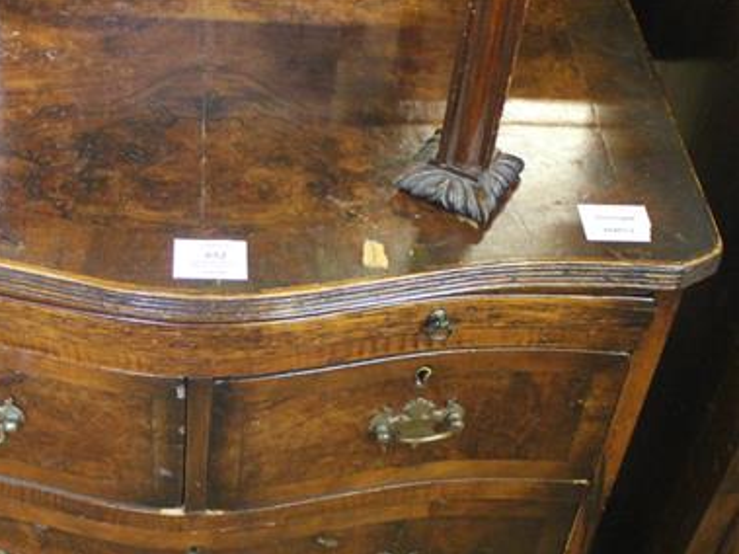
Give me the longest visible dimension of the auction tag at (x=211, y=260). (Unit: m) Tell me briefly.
It's about 0.06 metres long.

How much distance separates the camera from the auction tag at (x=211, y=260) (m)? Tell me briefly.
It's roughly 1.51 metres from the lens.

